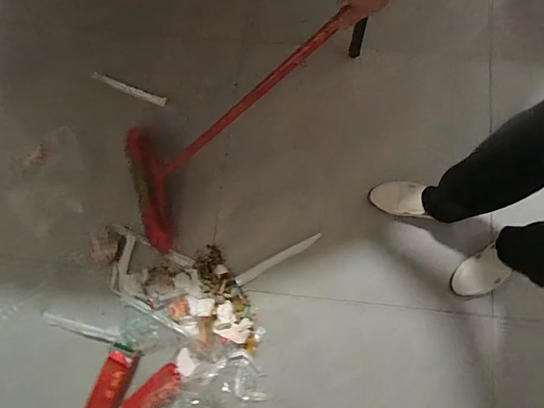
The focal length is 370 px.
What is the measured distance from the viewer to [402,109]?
127.9 cm

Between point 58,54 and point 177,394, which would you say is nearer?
point 177,394

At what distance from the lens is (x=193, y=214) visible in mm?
1136

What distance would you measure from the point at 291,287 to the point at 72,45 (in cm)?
100.6

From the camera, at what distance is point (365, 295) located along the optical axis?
1.039 metres

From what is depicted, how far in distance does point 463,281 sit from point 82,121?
1262mm

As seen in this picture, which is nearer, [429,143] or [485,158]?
[485,158]

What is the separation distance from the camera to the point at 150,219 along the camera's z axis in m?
1.082

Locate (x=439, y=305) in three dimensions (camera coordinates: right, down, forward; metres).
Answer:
(0.466, 0.282, 1.000)

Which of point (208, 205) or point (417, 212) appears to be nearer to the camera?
point (417, 212)

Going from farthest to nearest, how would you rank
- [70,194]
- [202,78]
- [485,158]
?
1. [202,78]
2. [70,194]
3. [485,158]

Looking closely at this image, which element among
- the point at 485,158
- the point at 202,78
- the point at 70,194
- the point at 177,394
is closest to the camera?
the point at 485,158

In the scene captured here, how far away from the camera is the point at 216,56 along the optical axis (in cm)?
119.8

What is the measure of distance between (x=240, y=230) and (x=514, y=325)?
31.97 inches

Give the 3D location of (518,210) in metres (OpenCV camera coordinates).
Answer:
(0.673, 0.017, 0.974)

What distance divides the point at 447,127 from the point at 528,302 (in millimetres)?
609

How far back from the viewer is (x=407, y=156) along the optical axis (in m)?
1.261

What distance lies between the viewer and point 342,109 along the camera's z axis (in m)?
1.292

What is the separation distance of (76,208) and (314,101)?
84.6 cm

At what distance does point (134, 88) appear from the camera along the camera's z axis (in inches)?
46.98

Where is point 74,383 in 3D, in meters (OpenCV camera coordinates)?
(-0.549, 0.499, 1.039)

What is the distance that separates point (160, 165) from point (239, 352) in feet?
1.952

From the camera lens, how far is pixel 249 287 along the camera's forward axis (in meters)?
1.040
